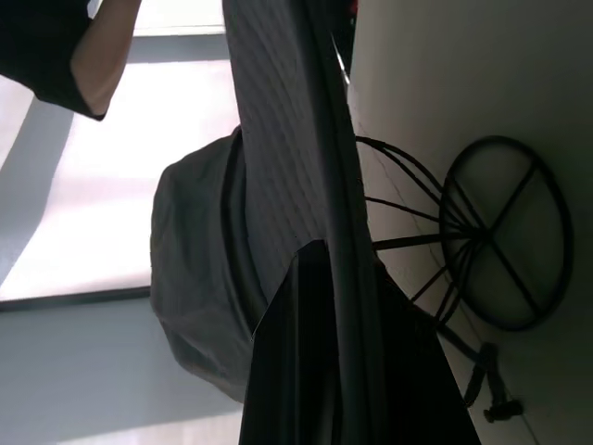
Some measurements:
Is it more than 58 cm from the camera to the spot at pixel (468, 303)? no
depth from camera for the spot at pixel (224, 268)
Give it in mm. roughly 152 mm
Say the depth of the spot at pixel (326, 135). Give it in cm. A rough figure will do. roughly 6 cm
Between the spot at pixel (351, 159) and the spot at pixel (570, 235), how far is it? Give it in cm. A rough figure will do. roughly 18 cm
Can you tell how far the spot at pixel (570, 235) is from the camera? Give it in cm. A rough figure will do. roughly 18 cm
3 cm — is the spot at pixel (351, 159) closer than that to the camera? no
